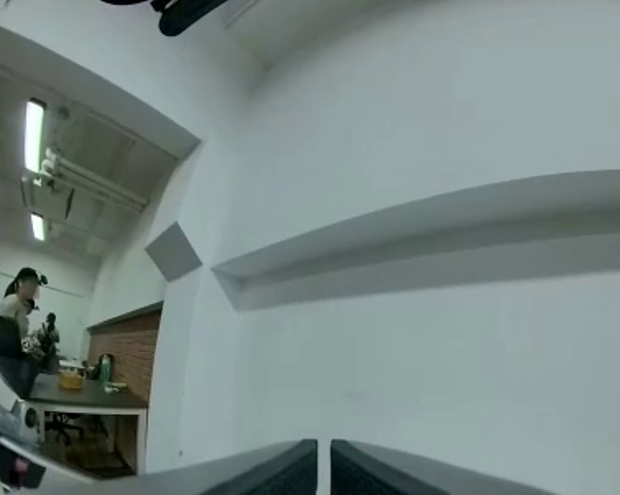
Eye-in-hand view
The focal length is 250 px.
[request] More than 1200 millimetres between the camera and the spot at pixel <379, 383>? True or false?
[reply] false
[request] How far does the spot at pixel <418, 255> sit from the spot at pixel <446, 275>? Report lengths in millimetres.
[reply] About 96 millimetres apart.
[request] Is the spot at pixel <324, 423> less than 900 millimetres out from the lens? True or false?
[reply] true
[request] From the camera, how far is the spot at pixel <446, 275>? Report lengths in millimetres.
[reply] Roughly 570 millimetres.
[request] In this picture, how far from the camera is the spot at pixel <418, 255>? Report lengths in millimetres.
[reply] Approximately 640 millimetres.
[request] Depth ordering question: the spot at pixel <504, 291> in front of the spot at pixel <311, 425> relative to the camera? True or false?
[reply] true
[request] What's the distance to the spot at pixel <431, 263> from the camera position? Report lengths in millimetres.
[reply] Close to 607 millimetres.
